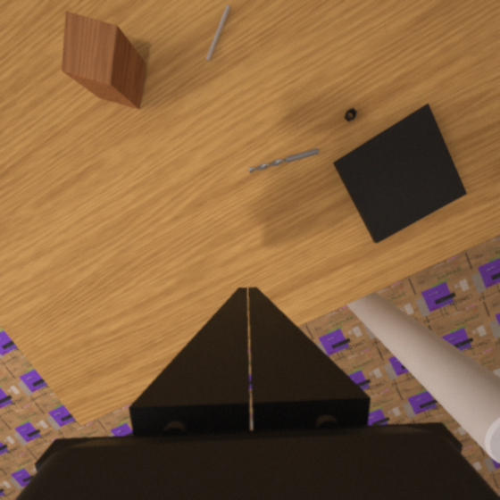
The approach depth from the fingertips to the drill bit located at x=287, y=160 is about 78mm.
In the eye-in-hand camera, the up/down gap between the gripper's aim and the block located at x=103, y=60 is 186mm up.
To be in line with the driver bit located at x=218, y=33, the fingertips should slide 27mm to the left.
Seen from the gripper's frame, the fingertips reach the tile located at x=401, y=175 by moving 161mm to the right, 99mm up and 70mm forward.
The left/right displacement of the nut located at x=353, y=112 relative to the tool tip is 108mm to the right.
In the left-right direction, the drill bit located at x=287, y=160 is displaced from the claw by 42mm to the right.
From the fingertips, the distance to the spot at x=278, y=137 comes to 166mm.
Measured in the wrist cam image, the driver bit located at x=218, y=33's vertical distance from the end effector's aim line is 231mm up.
